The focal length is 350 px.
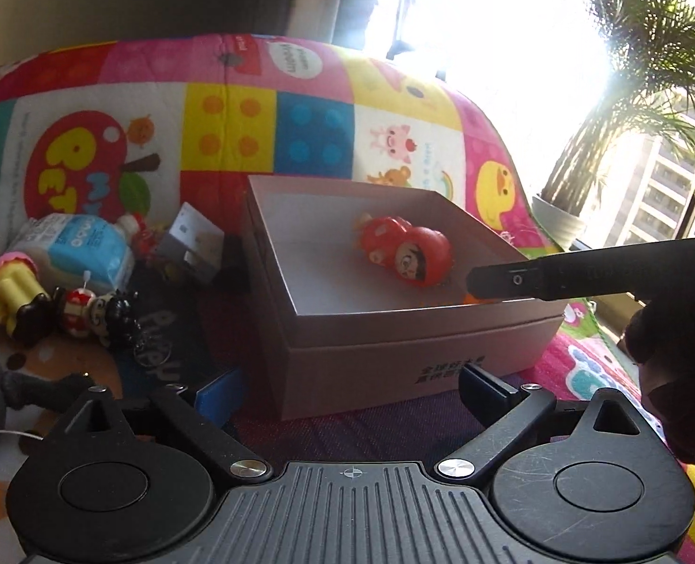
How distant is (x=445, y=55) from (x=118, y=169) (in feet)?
8.674

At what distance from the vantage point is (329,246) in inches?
13.15

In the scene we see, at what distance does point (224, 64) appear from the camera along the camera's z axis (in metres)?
0.314

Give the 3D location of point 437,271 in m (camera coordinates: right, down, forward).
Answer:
(0.074, -0.009, 0.283)

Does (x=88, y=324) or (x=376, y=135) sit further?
(x=376, y=135)

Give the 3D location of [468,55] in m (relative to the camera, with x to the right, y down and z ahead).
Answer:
(0.866, -1.631, 2.040)

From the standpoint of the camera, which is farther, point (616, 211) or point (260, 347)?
point (616, 211)

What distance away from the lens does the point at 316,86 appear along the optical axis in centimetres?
36.7

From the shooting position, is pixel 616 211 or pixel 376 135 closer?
pixel 376 135

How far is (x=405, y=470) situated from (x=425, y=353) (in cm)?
11.7

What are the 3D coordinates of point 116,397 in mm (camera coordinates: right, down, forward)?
(-123, 62, 151)

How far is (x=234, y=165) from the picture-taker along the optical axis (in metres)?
0.328

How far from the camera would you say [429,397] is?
7.93 inches

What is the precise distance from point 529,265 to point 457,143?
40.6 cm

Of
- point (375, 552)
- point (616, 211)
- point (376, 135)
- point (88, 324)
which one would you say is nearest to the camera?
point (375, 552)

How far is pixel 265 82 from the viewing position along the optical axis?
0.335 meters

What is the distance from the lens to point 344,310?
0.253 m

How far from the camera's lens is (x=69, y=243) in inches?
7.31

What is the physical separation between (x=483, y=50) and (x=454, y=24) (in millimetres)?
337

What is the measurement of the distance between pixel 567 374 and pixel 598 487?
237 millimetres

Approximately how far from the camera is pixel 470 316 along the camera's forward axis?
0.567 feet

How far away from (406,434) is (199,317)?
0.150 m

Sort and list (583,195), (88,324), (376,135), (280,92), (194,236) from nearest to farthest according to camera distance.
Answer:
1. (88,324)
2. (194,236)
3. (280,92)
4. (376,135)
5. (583,195)
